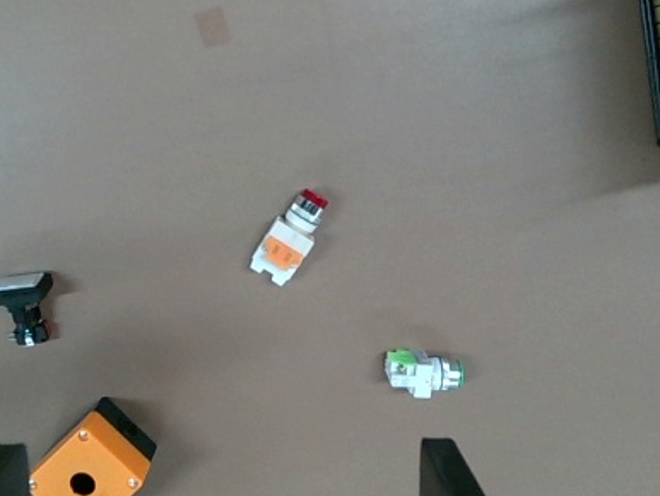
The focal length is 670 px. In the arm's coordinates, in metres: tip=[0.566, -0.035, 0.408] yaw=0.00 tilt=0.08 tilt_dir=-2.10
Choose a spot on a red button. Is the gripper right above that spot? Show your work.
Red button: pixel (291, 238)
Spot straight below the gripper: (279, 199)
Gap right in the image ≈ 0.011 m
Gap up in the image ≈ -0.029 m
Image right, in the arm's axes = (cos(yaw), sin(yaw)) = (cos(0.00), sin(0.00)) = (1.000, 0.000)
Image up, in the arm's axes = (-sin(yaw), cos(yaw)) = (0.000, 1.000)
Move = gap right × image right + gap up × image up = 0.011 × (1.000, 0.000) + (-0.029) × (0.000, 1.000) = (0.011, -0.029) m
Target = tip + move = (0.566, -0.035) + (0.011, -0.029) = (0.577, -0.064) m
Length of the move = √(0.011² + (-0.029)²) = 0.031 m
Lined up (within 0.02 m)? 0.031 ≥ 0.02, so no
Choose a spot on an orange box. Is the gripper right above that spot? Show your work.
Orange box: pixel (91, 471)
Spot straight below the gripper: (279, 199)
Gap right in the image ≈ -0.160 m
Gap up in the image ≈ -0.219 m
Image right, in the arm's axes = (cos(yaw), sin(yaw)) = (cos(0.00), sin(0.00)) = (1.000, 0.000)
Image up, in the arm's axes = (-sin(yaw), cos(yaw)) = (0.000, 1.000)
Move = gap right × image right + gap up × image up = -0.160 × (1.000, 0.000) + (-0.219) × (0.000, 1.000) = (-0.160, -0.219) m
Target = tip + move = (0.566, -0.035) + (-0.160, -0.219) = (0.406, -0.254) m
Length of the move = √((-0.160)² + (-0.219)²) = 0.271 m
Lined up (within 0.02 m)? 0.271 ≥ 0.02, so no
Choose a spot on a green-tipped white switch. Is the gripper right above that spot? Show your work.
Green-tipped white switch: pixel (421, 372)
Spot straight below the gripper: (279, 199)
Gap right in the image ≈ 0.120 m
Gap up in the image ≈ -0.145 m
Image right, in the arm's axes = (cos(yaw), sin(yaw)) = (cos(0.00), sin(0.00)) = (1.000, 0.000)
Image up, in the arm's axes = (-sin(yaw), cos(yaw)) = (0.000, 1.000)
Move = gap right × image right + gap up × image up = 0.120 × (1.000, 0.000) + (-0.145) × (0.000, 1.000) = (0.120, -0.145) m
Target = tip + move = (0.566, -0.035) + (0.120, -0.145) = (0.686, -0.180) m
Length of the move = √(0.120² + (-0.145)²) = 0.188 m
Lined up (within 0.02 m)? 0.188 ≥ 0.02, so no
